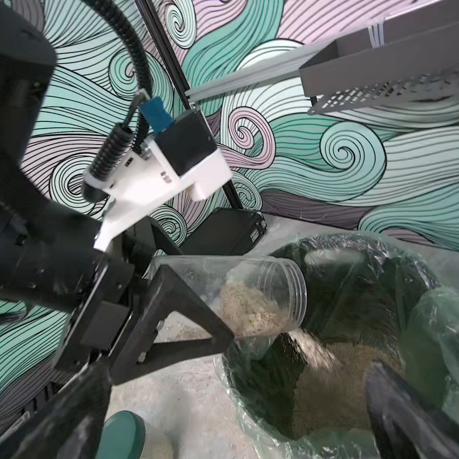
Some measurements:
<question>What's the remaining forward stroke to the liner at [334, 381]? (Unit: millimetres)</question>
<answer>For the fingertips to be even with the liner at [334, 381], the arm must advance 185 millimeters.</answer>
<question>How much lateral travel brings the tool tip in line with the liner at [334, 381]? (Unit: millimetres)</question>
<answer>Measured sideways from the fingers, the position of the liner at [334, 381] is 151 millimeters right.</answer>
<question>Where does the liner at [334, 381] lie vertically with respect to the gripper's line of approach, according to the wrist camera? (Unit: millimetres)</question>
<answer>Aligning the fingers with the liner at [334, 381], as seen in the wrist camera, takes a vertical move of 272 millimeters down.</answer>
